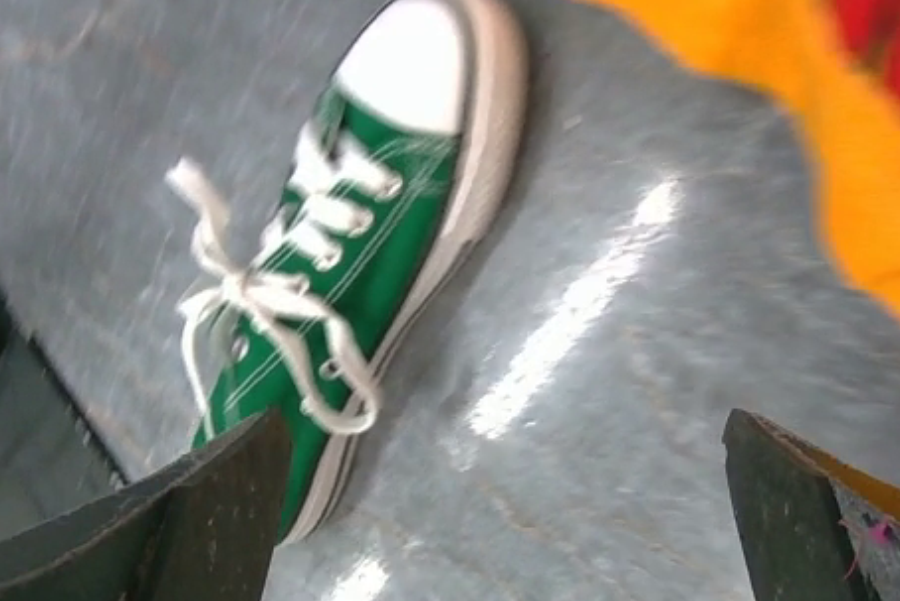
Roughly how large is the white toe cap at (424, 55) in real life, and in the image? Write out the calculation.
Physical span ≈ 4.7 cm
Opposite edges: (387, 117), (453, 10)
Apparent span = √((453 − 387)² + (117 − 10)²) = 126 px
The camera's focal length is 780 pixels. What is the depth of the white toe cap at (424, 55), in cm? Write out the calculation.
Distance from the camera = focal length × physical span ÷ apparent span = 780 × 4.7 ÷ 126 = 29.1 cm
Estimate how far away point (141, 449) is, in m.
0.422
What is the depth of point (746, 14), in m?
0.227
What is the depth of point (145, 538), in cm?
9.2
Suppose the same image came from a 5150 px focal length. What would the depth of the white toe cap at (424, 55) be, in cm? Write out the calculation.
Distance from the camera = focal length × physical span ÷ apparent span = 5150 × 4.7 ÷ 126 = 192.1 cm
